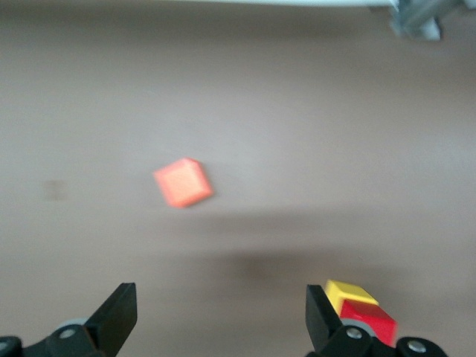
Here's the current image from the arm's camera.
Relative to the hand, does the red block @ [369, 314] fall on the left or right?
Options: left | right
right
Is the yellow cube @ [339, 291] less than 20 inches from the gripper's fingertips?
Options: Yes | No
Yes
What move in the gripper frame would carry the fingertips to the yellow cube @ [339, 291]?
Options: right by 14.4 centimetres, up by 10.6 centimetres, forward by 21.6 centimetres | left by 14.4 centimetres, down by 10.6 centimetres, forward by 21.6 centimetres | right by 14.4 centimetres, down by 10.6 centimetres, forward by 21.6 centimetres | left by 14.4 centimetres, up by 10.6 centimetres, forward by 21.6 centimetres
right by 14.4 centimetres, down by 10.6 centimetres, forward by 21.6 centimetres
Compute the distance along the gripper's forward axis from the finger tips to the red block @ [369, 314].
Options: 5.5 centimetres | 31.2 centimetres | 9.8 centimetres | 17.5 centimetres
17.5 centimetres
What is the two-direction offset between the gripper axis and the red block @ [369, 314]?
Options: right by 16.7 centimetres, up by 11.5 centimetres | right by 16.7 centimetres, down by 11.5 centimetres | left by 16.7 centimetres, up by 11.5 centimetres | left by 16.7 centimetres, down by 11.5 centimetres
right by 16.7 centimetres, down by 11.5 centimetres
